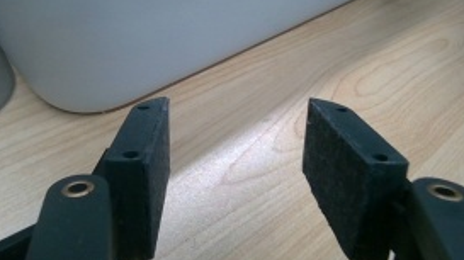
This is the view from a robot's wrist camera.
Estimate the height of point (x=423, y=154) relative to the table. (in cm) 0.0
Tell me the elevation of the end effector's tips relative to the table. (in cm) 4.3
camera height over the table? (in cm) 12.9
